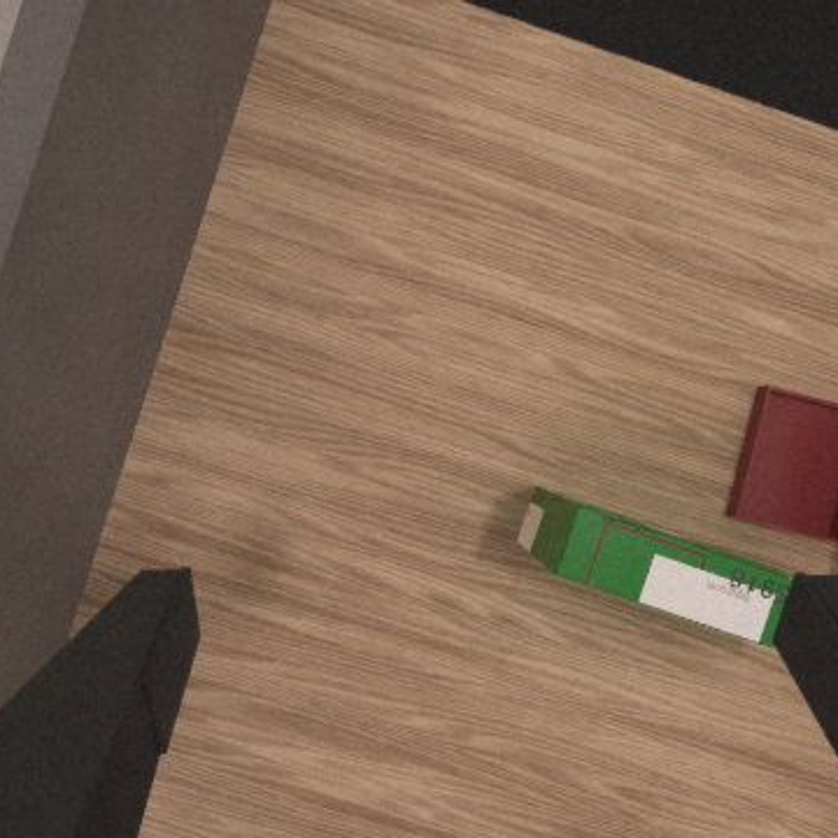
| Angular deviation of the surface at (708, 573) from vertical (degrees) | 90° |
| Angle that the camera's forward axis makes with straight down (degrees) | 4° |
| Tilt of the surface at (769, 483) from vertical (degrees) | 90° |
